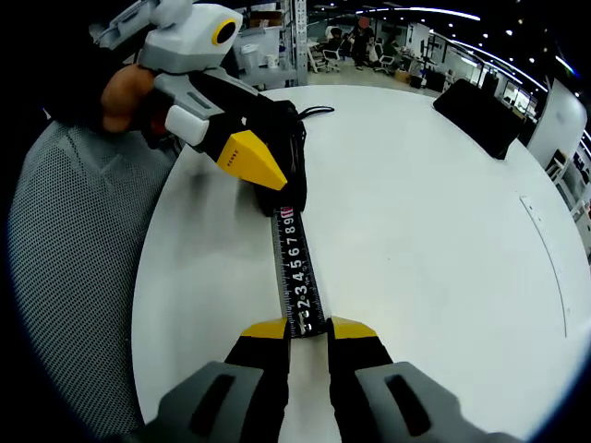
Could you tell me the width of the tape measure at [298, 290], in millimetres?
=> 26 mm
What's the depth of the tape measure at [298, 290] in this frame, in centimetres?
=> 12.5 cm
